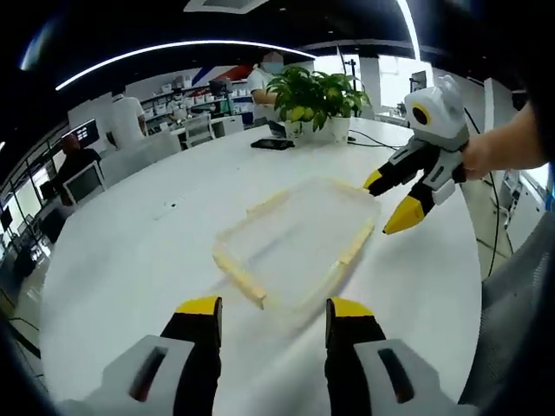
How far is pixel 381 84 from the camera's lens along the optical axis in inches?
115.99

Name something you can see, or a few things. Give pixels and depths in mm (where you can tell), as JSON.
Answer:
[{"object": "clear plastic container", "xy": [299, 240]}, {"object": "white table", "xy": [131, 251], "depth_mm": 254}, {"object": "potted green plant", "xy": [312, 100], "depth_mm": 532}]

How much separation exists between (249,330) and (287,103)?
693mm

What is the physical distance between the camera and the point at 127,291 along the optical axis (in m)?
0.185

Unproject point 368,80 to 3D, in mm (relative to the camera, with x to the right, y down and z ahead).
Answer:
(2268, -3263, 3105)

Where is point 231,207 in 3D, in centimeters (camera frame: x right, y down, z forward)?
(-8.1, -1.4, 33.6)

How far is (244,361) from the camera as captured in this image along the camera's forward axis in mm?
125

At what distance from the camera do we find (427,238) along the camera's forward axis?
215 millimetres

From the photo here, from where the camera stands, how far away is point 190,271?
218 millimetres

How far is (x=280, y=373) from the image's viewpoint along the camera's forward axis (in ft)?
0.376

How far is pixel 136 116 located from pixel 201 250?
91.43 inches

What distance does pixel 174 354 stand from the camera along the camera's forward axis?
1.63 inches

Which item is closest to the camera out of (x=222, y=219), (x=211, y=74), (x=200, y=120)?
(x=222, y=219)

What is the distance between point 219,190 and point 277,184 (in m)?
0.130

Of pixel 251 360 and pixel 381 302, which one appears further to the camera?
pixel 381 302

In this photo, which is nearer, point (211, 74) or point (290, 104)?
point (290, 104)

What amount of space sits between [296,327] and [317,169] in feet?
1.252

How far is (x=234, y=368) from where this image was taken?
0.119m
